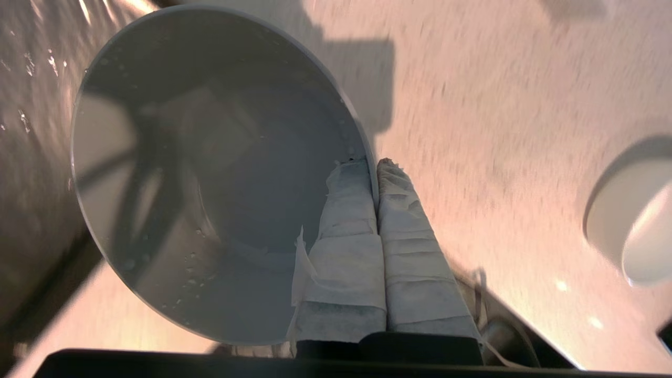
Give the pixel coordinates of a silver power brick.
Silver power brick not found
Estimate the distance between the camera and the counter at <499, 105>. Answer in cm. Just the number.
24.2
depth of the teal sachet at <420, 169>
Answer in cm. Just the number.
Not visible
